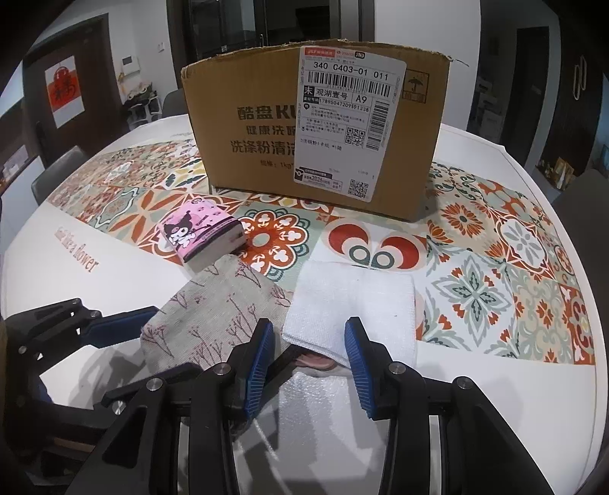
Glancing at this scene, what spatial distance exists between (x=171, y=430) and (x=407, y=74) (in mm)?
217

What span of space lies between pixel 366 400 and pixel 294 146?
0.620 ft

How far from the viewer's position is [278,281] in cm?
16.8

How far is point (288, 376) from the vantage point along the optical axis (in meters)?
0.125

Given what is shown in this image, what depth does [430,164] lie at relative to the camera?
15.5 cm

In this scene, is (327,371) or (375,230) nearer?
(327,371)

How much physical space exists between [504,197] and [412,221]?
0.643 feet

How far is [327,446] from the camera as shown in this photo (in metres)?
0.096

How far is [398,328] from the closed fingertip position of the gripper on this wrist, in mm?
56

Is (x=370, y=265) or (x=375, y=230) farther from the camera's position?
(x=375, y=230)

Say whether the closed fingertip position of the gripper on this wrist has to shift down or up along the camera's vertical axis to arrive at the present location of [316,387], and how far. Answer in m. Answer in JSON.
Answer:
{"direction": "down", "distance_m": 0.034}

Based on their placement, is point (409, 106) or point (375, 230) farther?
point (375, 230)

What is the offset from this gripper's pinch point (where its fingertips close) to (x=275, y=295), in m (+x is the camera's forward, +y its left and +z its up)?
(0.006, 0.020, 0.017)

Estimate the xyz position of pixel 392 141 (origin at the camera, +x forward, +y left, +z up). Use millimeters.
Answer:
(151, -63, 90)

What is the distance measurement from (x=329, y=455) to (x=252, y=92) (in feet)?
0.834

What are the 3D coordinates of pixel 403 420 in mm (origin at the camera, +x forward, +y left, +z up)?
(53, -28, -46)

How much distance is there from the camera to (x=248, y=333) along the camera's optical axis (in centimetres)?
12.4

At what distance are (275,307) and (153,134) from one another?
0.755 meters

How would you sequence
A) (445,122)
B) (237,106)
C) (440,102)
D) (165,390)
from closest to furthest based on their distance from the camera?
1. (165,390)
2. (440,102)
3. (237,106)
4. (445,122)

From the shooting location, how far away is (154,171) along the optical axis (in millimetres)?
326

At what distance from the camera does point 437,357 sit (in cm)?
12.4

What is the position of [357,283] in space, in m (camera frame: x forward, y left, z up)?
(0.157, -0.034, -0.014)

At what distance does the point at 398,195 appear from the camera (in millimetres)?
186

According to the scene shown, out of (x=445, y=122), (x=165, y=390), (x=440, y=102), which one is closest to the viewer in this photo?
(x=165, y=390)

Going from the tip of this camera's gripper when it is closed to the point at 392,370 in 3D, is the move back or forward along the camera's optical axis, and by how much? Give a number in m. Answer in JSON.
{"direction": "back", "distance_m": 0.053}

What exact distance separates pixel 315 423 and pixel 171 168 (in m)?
0.403

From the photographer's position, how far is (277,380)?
12.3 centimetres
